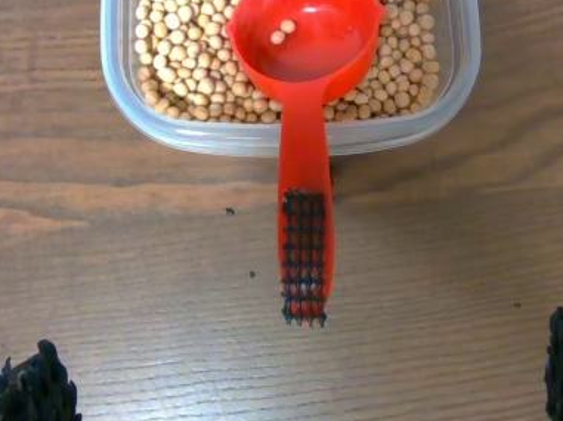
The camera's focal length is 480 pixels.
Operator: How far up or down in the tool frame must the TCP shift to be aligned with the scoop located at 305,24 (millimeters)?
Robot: up: 55
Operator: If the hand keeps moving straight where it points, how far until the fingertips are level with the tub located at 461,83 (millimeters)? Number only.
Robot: 132
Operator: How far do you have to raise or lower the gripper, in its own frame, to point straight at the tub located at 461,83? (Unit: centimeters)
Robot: up: 3.5
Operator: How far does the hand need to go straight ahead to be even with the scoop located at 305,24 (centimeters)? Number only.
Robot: 17.5
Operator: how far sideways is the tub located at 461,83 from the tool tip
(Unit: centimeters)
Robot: right: 7.0
